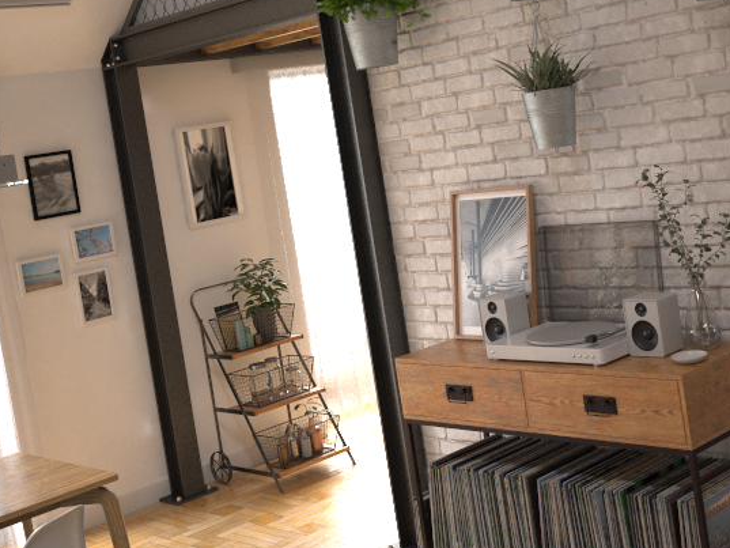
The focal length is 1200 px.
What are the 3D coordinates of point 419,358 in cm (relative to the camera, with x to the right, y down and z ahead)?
(20, 31, 451)

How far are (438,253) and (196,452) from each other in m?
2.34

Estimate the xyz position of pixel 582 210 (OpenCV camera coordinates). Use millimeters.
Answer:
(790, -232, 4357)

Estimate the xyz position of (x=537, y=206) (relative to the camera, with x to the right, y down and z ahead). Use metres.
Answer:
(0.65, -0.26, 4.51)

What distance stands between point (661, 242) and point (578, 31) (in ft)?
2.69

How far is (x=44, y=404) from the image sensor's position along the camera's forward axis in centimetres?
625

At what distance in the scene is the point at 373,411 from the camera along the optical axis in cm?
760

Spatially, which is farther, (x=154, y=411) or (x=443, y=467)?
(x=154, y=411)

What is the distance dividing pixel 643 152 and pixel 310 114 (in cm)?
358

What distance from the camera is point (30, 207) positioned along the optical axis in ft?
20.3

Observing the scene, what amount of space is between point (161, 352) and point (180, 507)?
818 mm

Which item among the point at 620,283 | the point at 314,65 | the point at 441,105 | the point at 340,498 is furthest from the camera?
the point at 314,65

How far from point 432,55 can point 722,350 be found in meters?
1.66

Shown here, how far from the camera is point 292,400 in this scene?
22.0ft

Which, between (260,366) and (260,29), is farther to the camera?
(260,366)

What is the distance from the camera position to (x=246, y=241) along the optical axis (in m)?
7.10

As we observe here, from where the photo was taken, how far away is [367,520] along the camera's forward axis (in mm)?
5820

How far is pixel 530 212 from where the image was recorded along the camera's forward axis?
4.46m

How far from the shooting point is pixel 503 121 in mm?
4550

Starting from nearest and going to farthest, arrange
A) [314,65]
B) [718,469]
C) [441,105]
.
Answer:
[718,469]
[441,105]
[314,65]

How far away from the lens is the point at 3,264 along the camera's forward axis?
19.8 ft

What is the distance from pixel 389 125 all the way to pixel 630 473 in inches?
69.5

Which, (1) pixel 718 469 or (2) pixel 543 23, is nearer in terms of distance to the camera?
(1) pixel 718 469
